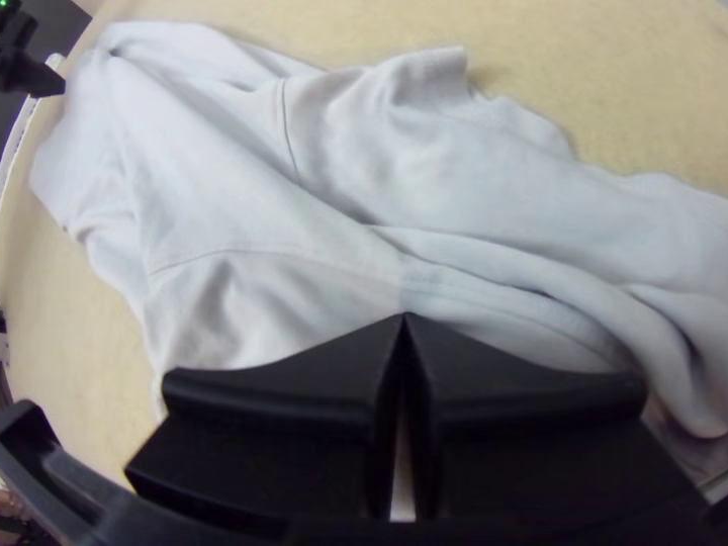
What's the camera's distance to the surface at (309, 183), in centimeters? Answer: 12.0
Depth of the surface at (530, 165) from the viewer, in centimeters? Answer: 9.7
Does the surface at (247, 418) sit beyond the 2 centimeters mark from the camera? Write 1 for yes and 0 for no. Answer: 1
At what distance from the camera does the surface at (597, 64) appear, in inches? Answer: 4.1
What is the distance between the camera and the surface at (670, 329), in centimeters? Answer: 7.4
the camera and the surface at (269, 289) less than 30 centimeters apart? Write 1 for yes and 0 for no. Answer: 1
